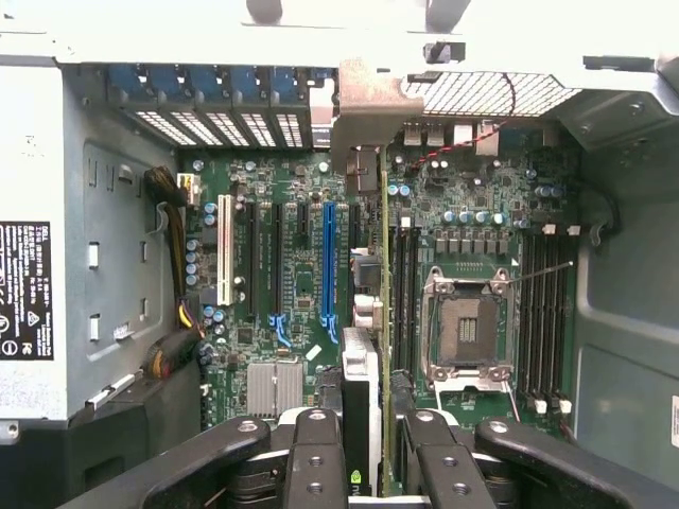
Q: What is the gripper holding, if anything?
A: A circuit board card, seen edge-on
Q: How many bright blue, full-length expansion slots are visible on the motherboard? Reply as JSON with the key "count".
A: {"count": 1}
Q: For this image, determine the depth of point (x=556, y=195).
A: ~13.3 inches
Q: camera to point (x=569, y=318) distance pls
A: ~13.7 inches
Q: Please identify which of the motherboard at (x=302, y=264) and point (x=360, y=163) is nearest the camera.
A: point (x=360, y=163)
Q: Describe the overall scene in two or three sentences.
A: The photo looks down into an open desktop computer case with a green motherboard inside. Expansion slots are on the left side of the board, and a CPU socket flanked by black memory slots is on the right. A black gripper reaches in from the bottom, holding a circuit board card seen edge-on.
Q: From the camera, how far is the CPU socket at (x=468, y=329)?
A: ~13.5 inches
